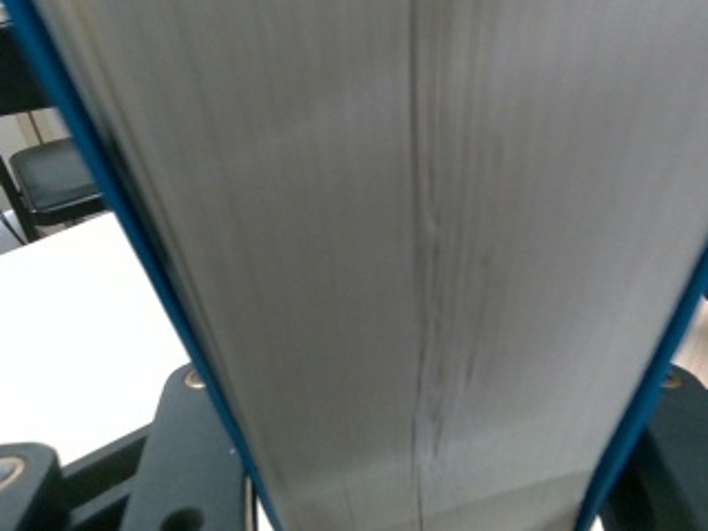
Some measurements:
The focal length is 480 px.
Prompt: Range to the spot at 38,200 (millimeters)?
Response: ~1136 millimeters

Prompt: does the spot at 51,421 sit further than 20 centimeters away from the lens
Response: yes

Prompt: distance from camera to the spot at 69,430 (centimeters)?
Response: ~27.9 centimeters

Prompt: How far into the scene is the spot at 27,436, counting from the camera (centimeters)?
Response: ~27.7 centimeters

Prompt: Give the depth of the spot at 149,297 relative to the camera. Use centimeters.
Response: ~37.7 centimeters

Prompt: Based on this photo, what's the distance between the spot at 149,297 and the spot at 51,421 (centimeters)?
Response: ~11.6 centimeters

